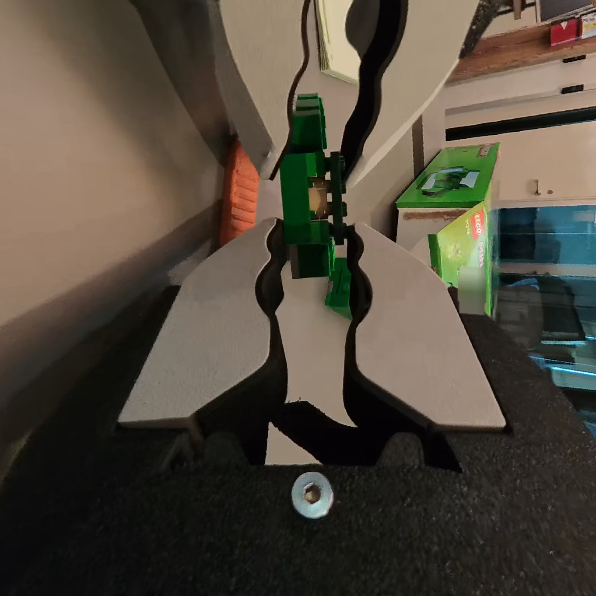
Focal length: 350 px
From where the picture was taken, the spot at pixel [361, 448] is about 8 centimetres away.
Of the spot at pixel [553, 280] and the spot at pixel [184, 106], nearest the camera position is the spot at pixel [184, 106].
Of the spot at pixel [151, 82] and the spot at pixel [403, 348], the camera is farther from the spot at pixel [151, 82].
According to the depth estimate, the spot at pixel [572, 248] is 319 centimetres from the camera.
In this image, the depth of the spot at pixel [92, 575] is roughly 5 centimetres.
